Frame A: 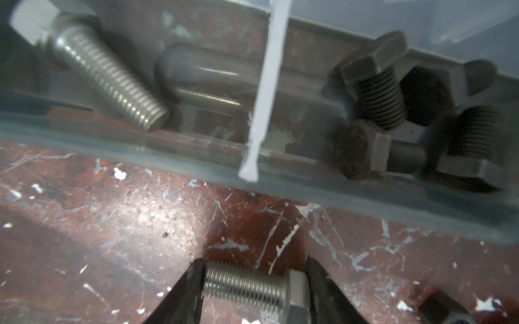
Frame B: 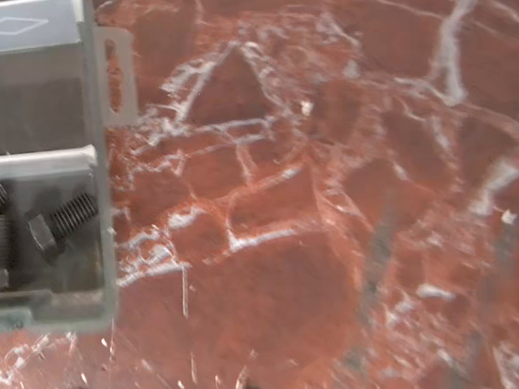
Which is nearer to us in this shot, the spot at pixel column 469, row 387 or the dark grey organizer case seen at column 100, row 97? the dark grey organizer case seen at column 100, row 97
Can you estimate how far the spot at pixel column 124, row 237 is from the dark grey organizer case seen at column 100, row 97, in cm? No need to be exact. 7 cm
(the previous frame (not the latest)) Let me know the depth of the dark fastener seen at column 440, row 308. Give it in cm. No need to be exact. 10 cm
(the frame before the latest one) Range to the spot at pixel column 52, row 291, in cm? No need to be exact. 10 cm
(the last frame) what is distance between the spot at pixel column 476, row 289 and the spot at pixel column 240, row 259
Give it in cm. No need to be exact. 11 cm
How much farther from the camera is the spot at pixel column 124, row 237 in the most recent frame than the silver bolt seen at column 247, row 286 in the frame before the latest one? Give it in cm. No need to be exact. 15 cm
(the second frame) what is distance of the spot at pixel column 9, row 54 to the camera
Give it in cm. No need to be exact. 22 cm
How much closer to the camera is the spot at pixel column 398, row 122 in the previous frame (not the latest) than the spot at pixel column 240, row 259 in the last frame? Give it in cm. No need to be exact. 17 cm
